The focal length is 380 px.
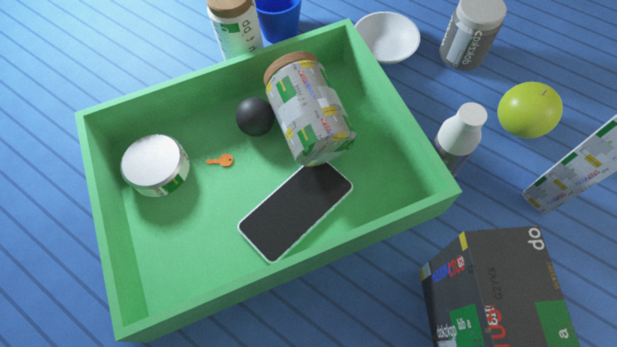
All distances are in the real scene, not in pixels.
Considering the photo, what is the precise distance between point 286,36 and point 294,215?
30.6 centimetres

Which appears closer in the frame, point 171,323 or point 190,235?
point 171,323

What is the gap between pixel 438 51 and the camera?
61.5 cm

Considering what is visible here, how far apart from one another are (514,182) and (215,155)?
0.42 meters

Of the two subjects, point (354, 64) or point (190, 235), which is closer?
point (190, 235)

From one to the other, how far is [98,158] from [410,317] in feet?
1.44

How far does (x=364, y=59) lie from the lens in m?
0.53

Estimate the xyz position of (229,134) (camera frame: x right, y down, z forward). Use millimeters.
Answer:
(-117, -58, 560)

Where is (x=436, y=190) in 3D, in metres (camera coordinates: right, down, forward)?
(0.159, 0.021, 0.471)

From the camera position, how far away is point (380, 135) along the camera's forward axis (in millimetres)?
549

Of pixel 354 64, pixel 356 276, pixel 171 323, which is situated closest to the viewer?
pixel 171 323

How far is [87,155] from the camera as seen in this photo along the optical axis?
18.52 inches

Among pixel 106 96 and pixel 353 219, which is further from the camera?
pixel 106 96

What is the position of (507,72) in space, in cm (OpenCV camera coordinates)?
(31.2, -15.8, 59.2)

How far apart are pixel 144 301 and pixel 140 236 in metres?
0.09

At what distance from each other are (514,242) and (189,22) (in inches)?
24.07

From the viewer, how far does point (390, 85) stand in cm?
49.8

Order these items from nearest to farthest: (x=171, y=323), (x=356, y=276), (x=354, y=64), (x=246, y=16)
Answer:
(x=171, y=323)
(x=356, y=276)
(x=246, y=16)
(x=354, y=64)

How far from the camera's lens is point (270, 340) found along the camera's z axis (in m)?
0.44

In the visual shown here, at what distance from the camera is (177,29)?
65.9 cm

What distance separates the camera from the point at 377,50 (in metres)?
0.62

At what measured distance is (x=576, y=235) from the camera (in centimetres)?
47.9

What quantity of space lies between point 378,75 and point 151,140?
0.32m
